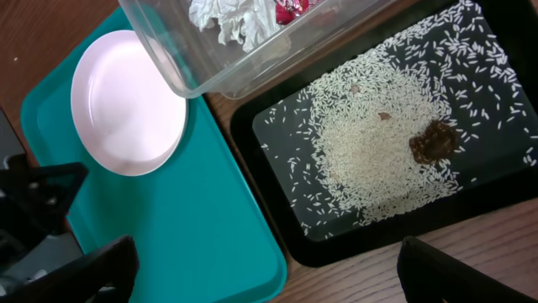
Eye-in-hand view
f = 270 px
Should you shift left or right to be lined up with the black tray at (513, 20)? right
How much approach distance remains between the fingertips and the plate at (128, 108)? 287 millimetres
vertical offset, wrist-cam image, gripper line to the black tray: up by 76 millimetres
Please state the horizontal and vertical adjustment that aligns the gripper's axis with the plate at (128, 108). left by 191 millimetres / down by 31 millimetres
